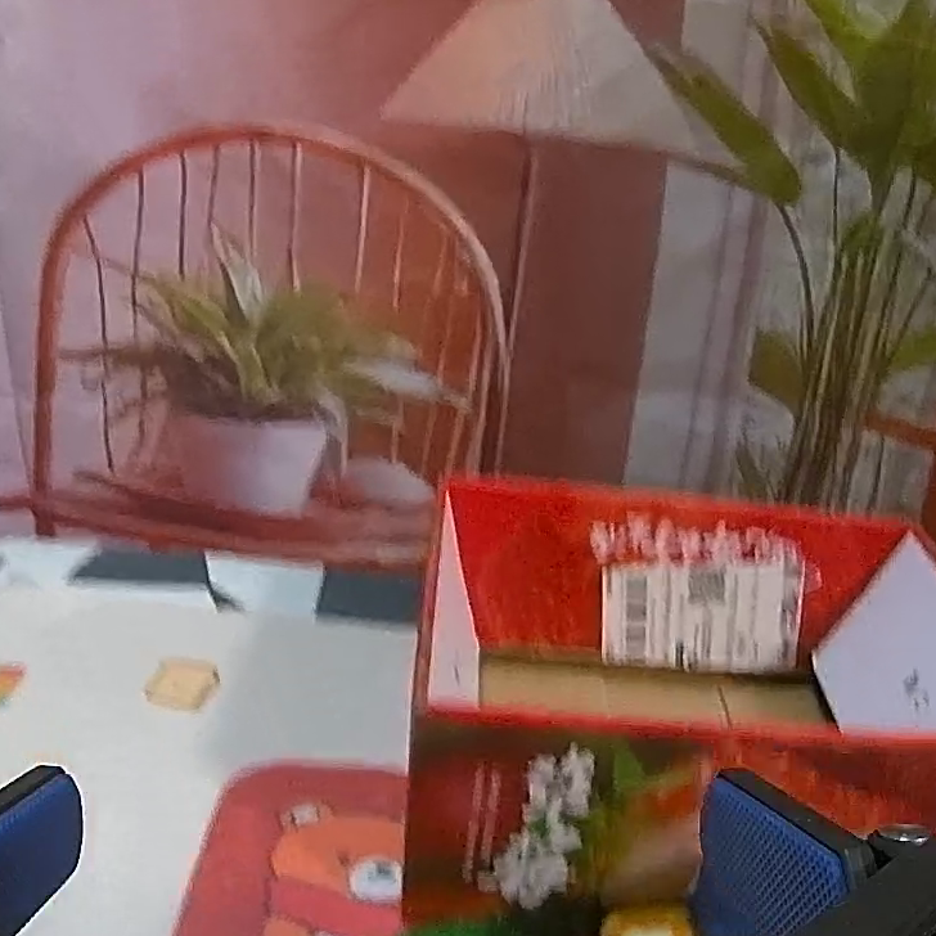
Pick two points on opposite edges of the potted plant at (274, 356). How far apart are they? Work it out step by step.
Real size: about 23.1 cm
Edges: (158, 460), (342, 297)
Size in pixels = sqrt((342 - 158)^2 + (460 - 297)^2) = 246 px
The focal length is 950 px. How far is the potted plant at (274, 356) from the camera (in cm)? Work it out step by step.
Distance from the camera = focal length * real size / size in pixels = 950 * 23.1 / 246 = 89.2 cm
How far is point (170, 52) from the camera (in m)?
0.74
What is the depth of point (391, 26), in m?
0.71
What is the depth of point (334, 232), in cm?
80.2
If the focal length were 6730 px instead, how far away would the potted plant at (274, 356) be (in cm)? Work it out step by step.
Distance from the camera = focal length * real size / size in pixels = 6730 * 23.1 / 246 = 632.0 cm
